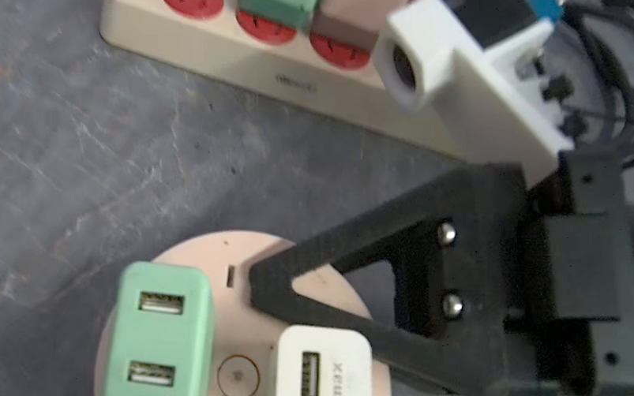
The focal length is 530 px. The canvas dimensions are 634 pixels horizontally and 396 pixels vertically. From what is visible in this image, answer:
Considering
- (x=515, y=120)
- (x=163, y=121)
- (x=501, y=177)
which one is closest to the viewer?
(x=501, y=177)

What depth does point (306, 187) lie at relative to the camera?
300 millimetres

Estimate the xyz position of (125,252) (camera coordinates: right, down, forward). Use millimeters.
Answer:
(-87, 23, 230)

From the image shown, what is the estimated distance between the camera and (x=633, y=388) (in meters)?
0.159

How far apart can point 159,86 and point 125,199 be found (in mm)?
79

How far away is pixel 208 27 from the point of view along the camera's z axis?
299 mm

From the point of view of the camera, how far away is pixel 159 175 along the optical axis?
0.864 feet

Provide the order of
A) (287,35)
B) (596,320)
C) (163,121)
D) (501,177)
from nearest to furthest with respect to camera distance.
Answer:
(596,320) < (501,177) < (163,121) < (287,35)

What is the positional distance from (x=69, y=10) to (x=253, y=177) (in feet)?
0.496

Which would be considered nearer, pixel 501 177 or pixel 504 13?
pixel 501 177

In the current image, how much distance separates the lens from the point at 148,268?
140 millimetres

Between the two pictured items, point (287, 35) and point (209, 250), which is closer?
point (209, 250)

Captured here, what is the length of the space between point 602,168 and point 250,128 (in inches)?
7.06

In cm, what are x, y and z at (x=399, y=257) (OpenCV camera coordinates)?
(2.5, 2.0, 19.7)

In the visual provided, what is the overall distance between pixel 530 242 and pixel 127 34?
0.230m

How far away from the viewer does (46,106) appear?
25.8 cm

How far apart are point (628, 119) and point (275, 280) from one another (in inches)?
13.88

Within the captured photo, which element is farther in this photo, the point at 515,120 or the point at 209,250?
the point at 515,120

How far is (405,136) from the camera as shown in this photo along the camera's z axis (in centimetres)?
35.0

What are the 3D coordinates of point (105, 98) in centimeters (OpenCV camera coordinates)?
(-11.5, -5.2, 27.8)

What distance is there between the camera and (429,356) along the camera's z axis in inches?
6.54

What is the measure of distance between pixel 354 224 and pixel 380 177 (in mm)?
148

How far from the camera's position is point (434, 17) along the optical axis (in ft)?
0.710
